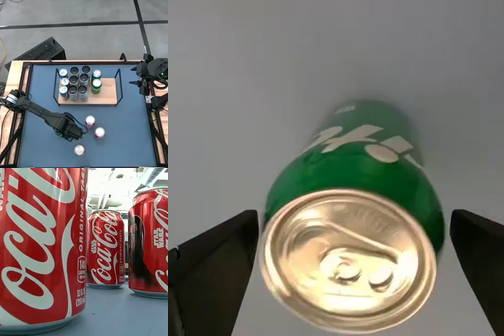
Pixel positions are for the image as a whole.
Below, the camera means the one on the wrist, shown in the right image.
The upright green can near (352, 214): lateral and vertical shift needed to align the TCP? Shift 2 mm left and 11 mm up.
